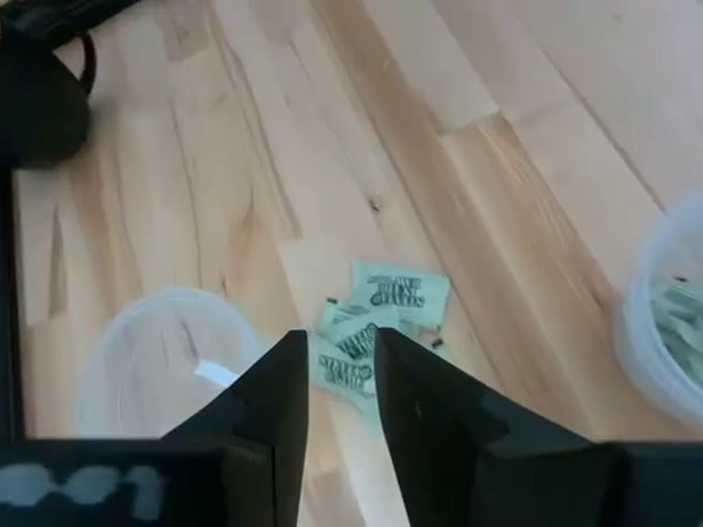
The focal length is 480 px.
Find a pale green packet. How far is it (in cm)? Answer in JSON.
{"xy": [388, 286], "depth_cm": 30.0}
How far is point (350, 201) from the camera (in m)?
0.33
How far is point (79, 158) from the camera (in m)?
0.43
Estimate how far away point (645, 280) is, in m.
0.18
